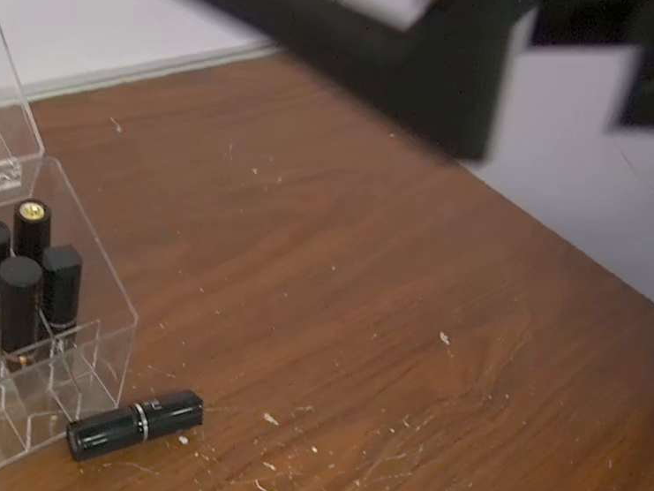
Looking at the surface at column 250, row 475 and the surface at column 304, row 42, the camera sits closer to the surface at column 304, row 42.
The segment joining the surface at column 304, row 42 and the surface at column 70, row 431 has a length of 23.8 centimeters.
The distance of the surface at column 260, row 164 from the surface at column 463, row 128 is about 46.8 centimeters.
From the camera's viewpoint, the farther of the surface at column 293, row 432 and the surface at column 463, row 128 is the surface at column 293, row 432.
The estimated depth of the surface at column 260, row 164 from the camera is 56.7 centimeters.
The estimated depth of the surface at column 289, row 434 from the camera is 35.7 centimeters.
